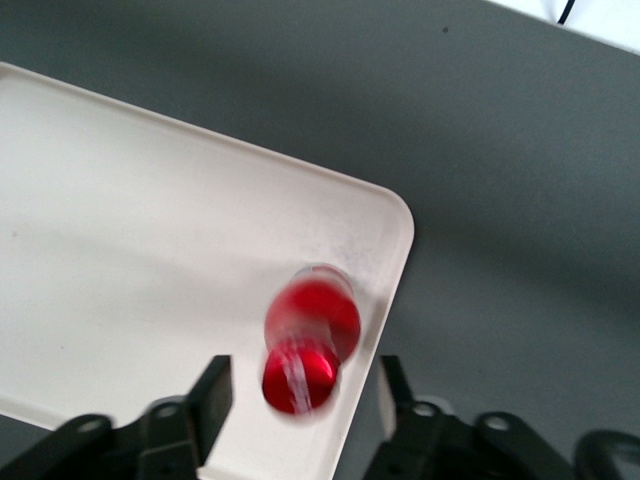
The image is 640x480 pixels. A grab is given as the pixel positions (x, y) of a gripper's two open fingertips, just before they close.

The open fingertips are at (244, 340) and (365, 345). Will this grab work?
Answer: Yes

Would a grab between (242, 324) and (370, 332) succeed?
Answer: Yes

